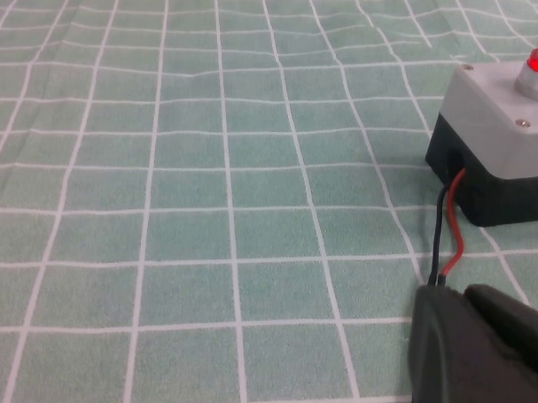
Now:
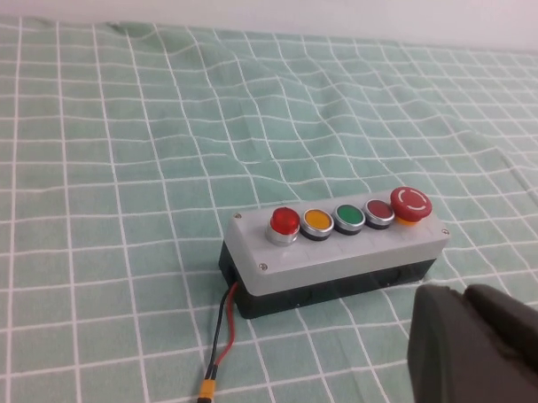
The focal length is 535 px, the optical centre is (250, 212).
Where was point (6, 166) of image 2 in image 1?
[152, 51]
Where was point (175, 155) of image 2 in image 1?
[353, 45]
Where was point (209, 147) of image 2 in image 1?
[398, 38]
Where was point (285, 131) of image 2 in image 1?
[498, 26]
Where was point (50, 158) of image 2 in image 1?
[202, 47]
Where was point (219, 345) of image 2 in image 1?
[441, 254]
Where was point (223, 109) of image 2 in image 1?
[412, 4]
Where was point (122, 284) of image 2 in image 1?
[293, 173]
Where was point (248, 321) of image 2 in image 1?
[482, 229]
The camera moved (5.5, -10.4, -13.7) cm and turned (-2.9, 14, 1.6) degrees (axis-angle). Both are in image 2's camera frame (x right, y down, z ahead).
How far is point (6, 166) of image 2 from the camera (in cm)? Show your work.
In image 1: (152, 51)
Lens distortion: small
Corrected for the turn = (152, 51) rotated by (2.9, -14, -1.6) degrees = (-1, 11)
Parallax in y = 11 - 166 = -155 px
Pixels from centre = 11 - 212 = -201 px
Depth = (focal length · move down - pixels from centre · move ahead) / parallax = (535 · (-10.4) - (-201) · (-13.7)) / (-155) = (-5564 - 2753.7) / (-155) = -8317.7 / (-155) = 53.7 cm
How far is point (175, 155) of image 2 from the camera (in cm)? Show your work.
In image 1: (353, 45)
Lens distortion: small
Corrected for the turn = (353, 45) rotated by (2.9, -14, -1.6) degrees = (217, 17)
Parallax in y = 17 - 155 = -138 px
Pixels from centre = 17 - 212 = -195 px
Depth = (focal length · move down - pixels from centre · move ahead) / parallax = (535 · (-10.4) - (-195) · (-13.7)) / (-138) = (-5564 - 2671.5) / (-138) = -8235.5 / (-138) = 59.7 cm
